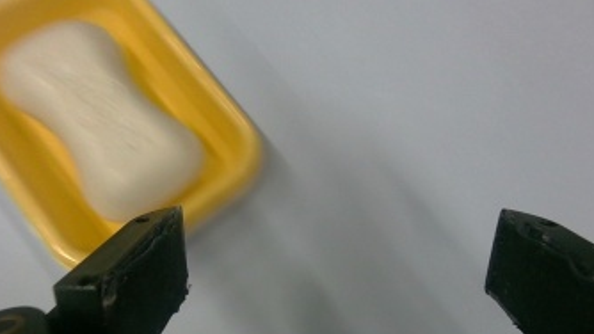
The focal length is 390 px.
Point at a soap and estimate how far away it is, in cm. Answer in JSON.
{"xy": [64, 77], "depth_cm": 15.3}
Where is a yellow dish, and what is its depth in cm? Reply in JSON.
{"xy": [27, 157], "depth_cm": 16.6}
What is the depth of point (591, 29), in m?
0.26
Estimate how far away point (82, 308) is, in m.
0.06
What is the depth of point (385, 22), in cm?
23.8
